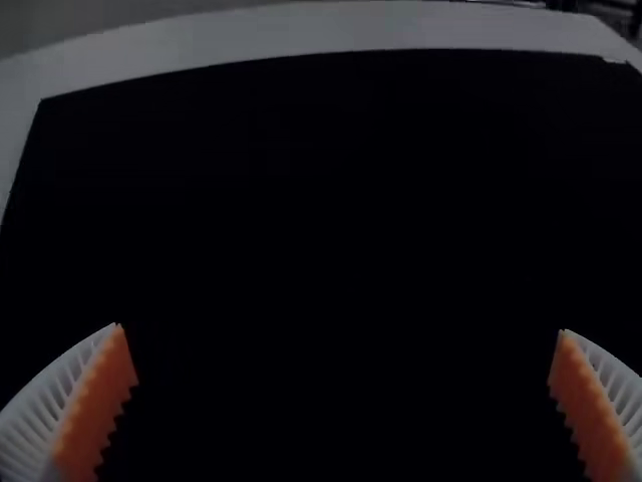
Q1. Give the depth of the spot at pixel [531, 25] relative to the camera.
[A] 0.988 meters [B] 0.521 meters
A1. [A] 0.988 meters

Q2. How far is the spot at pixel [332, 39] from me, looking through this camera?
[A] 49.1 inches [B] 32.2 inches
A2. [B] 32.2 inches

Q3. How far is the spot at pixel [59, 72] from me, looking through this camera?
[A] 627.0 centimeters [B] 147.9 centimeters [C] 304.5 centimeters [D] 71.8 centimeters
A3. [D] 71.8 centimeters

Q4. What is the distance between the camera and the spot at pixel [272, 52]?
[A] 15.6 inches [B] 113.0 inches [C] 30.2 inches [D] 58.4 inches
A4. [C] 30.2 inches

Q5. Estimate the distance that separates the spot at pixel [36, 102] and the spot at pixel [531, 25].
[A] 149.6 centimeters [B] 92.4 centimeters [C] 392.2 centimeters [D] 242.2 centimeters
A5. [B] 92.4 centimeters

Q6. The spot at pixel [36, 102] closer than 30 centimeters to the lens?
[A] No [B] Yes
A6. [A] No

